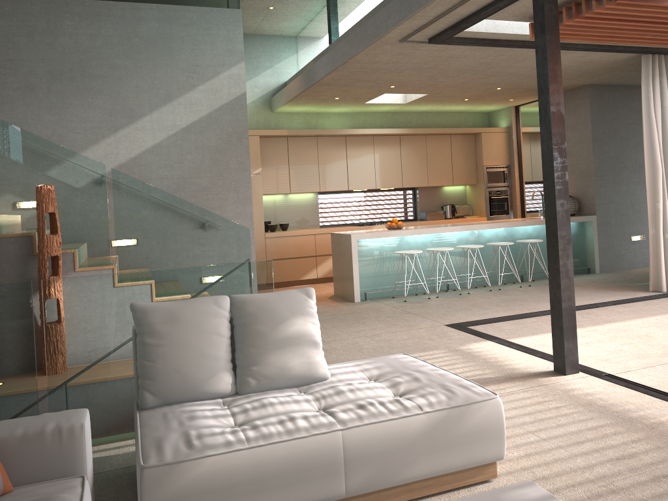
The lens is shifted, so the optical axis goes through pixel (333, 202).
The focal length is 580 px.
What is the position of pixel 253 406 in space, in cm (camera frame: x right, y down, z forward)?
(-37, 94, 265)

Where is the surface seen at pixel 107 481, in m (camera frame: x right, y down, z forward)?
(-1.12, 1.39, 2.86)

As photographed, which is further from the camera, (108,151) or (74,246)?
(108,151)

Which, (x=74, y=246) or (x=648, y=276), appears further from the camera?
(x=648, y=276)

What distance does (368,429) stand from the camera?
2394 millimetres

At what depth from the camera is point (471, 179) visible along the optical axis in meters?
10.9

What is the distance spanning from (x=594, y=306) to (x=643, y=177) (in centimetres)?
390

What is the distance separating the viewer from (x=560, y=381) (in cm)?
398

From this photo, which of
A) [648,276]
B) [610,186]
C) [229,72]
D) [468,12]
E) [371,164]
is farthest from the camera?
[371,164]

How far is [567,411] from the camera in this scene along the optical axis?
3421 millimetres

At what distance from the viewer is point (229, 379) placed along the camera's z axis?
285 centimetres

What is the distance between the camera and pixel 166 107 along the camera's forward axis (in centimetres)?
682

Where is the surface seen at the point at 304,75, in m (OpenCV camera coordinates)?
(-0.42, -1.79, 8.15)

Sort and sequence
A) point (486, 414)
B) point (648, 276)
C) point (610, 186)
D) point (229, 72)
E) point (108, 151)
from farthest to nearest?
point (610, 186) > point (648, 276) > point (229, 72) > point (108, 151) > point (486, 414)

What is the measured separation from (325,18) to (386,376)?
267 inches

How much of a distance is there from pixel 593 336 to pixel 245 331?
3.66 meters

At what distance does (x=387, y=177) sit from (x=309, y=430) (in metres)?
8.13

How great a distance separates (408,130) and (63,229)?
21.0 feet

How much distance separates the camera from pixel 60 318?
3.26 m

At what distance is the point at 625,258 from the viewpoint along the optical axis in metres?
9.17

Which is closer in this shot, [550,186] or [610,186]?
[550,186]

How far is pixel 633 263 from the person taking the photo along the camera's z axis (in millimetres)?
9219

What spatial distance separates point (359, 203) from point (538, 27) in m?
6.70
